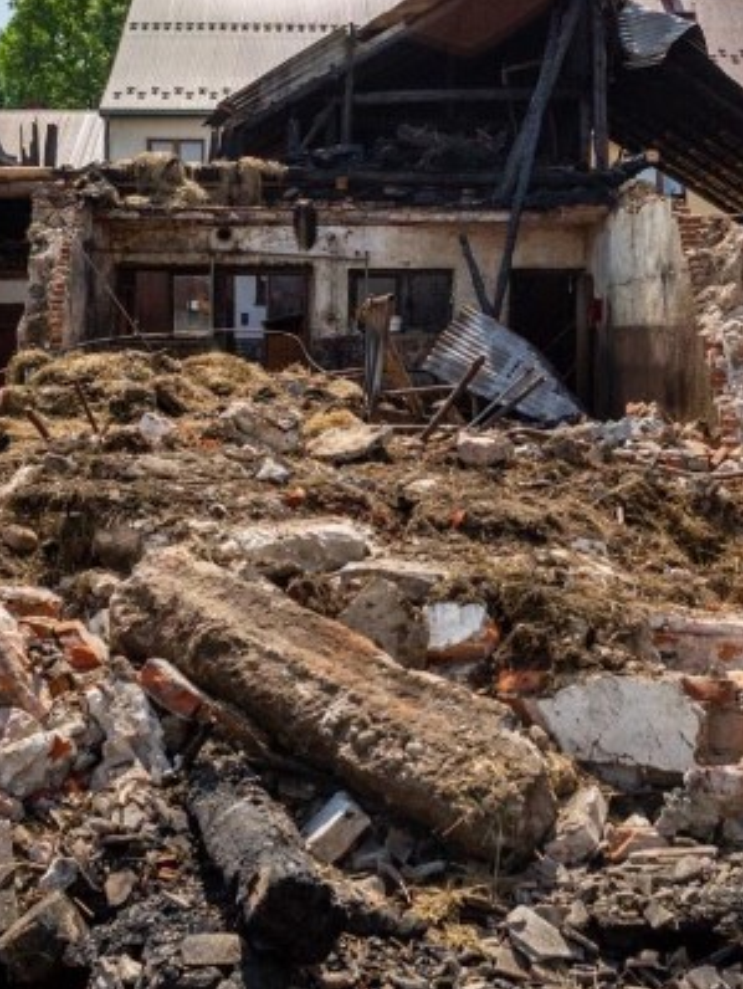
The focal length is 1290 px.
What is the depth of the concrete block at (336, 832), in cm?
388.1
